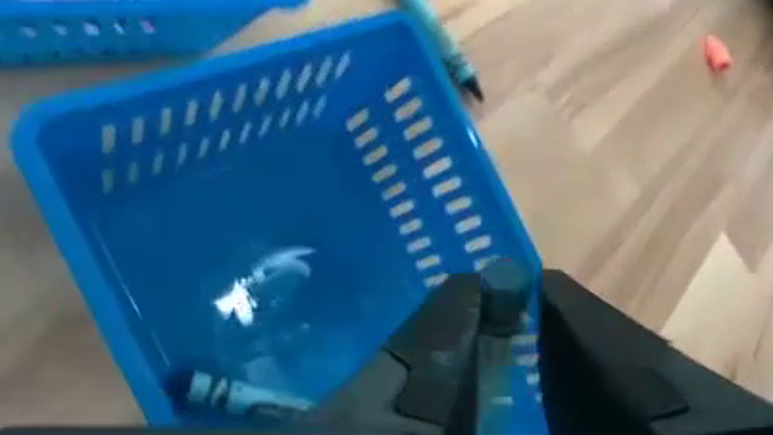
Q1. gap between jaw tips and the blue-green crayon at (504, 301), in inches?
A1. 0.5 in

